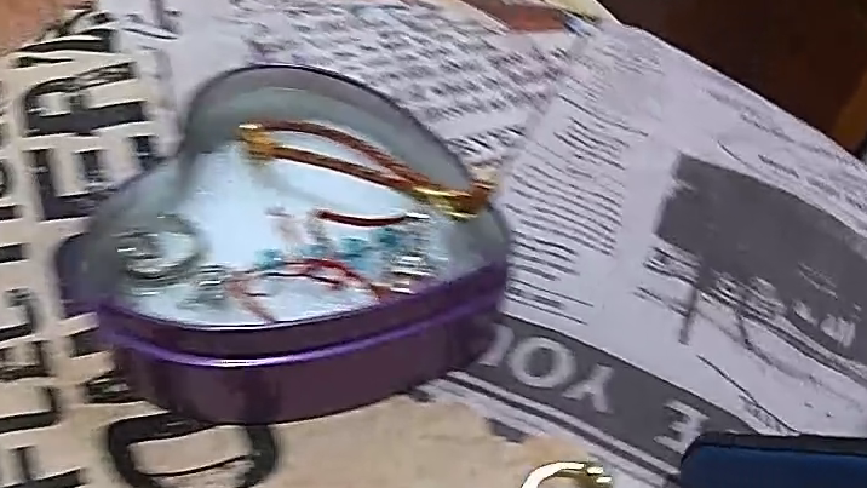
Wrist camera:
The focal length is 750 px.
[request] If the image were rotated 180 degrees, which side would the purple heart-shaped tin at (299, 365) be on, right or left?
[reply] right
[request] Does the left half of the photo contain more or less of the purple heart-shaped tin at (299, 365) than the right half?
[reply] more
